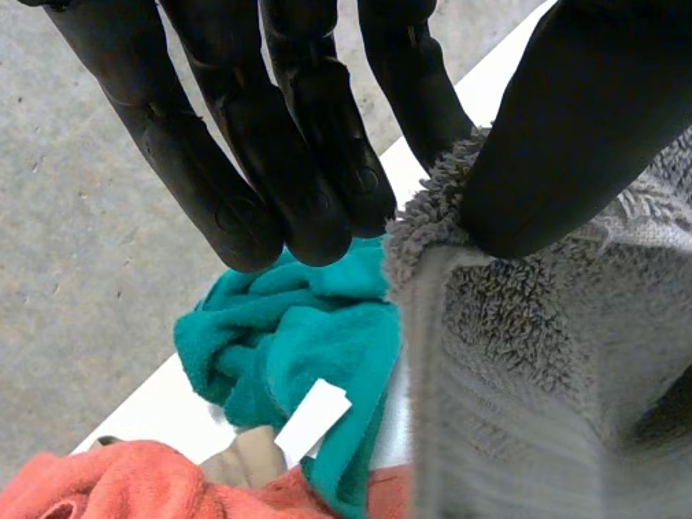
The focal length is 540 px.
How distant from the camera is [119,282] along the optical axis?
2.129 feet

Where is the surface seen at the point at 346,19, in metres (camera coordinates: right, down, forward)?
(0.001, -0.333, 0.753)

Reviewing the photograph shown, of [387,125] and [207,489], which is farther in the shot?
[387,125]

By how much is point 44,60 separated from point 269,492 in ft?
1.647

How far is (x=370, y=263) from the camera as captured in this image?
1.523 feet

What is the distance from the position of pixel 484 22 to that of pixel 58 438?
86.1 centimetres

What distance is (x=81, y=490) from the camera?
357mm

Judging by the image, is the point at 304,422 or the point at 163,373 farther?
the point at 163,373

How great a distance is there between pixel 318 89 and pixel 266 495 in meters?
0.286

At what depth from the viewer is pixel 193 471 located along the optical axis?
0.335 metres

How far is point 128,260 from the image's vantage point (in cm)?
65.0

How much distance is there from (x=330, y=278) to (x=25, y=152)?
1.209 ft

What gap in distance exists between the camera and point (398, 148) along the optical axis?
0.808 m

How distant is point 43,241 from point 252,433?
0.366m

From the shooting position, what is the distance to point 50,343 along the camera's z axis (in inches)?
24.41

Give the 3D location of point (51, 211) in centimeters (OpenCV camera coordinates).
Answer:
(-32.0, -5.2, 60.2)

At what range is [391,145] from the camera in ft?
2.687

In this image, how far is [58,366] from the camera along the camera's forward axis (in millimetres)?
627

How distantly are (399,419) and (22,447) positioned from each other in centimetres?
48.7

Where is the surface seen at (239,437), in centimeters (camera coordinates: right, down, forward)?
(-7.8, 13.1, 39.6)
